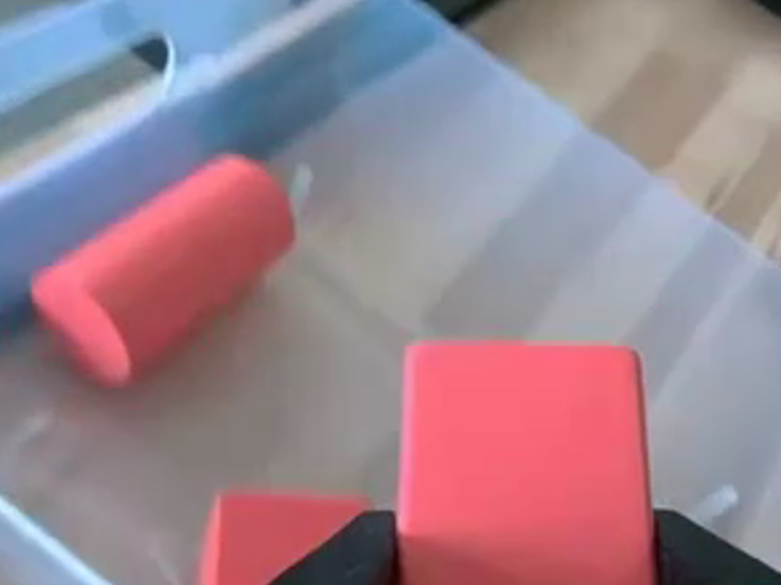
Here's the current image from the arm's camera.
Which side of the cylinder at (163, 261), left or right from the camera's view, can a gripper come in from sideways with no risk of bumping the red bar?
Left
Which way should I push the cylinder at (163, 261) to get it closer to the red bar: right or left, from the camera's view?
Right
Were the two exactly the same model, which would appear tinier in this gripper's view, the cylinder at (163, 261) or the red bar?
The cylinder
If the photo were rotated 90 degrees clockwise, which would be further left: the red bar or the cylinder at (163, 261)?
The red bar
